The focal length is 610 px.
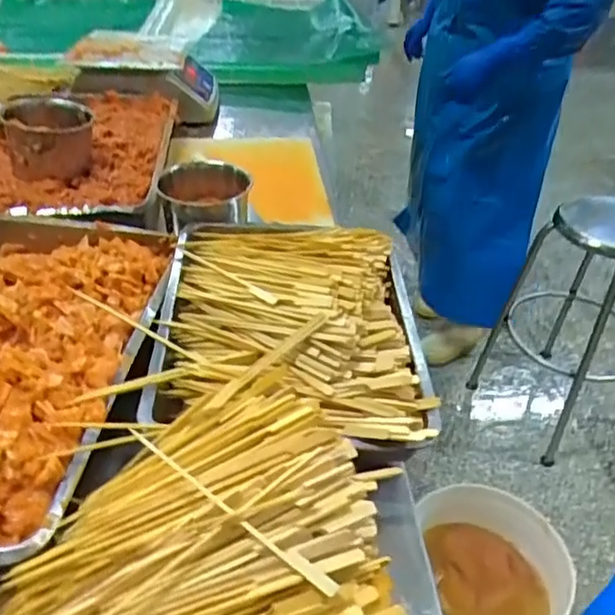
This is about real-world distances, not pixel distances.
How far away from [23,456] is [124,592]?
150 millimetres

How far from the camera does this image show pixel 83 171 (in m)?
1.00

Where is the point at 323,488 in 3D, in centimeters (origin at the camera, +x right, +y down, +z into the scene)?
(1.2, 13.6, 46.2)

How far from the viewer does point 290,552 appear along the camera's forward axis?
0.45 m

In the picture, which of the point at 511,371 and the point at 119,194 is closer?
the point at 119,194

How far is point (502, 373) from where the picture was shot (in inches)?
78.89

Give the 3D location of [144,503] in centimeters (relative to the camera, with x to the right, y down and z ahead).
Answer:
(-12.9, 15.5, 48.6)

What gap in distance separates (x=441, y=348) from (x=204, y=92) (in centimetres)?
104.8

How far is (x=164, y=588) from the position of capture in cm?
44.7

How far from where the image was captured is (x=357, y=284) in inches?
27.81

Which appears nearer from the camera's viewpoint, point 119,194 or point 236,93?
point 119,194

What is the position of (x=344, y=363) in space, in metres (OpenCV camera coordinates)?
(0.036, 0.055, 0.608)

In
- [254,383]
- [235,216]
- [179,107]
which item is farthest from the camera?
[179,107]

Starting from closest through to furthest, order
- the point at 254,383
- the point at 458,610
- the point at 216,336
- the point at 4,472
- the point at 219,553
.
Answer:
the point at 219,553
the point at 4,472
the point at 254,383
the point at 216,336
the point at 458,610

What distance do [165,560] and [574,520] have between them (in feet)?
4.62

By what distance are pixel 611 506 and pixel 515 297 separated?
0.59 m

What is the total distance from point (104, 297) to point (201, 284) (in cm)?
12.2

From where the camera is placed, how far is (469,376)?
197.8 cm

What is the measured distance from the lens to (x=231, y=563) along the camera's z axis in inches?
17.73

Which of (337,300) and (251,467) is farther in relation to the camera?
(337,300)

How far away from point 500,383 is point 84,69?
1.50m

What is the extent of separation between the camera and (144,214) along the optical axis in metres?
0.94

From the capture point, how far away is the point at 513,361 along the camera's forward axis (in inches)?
79.24
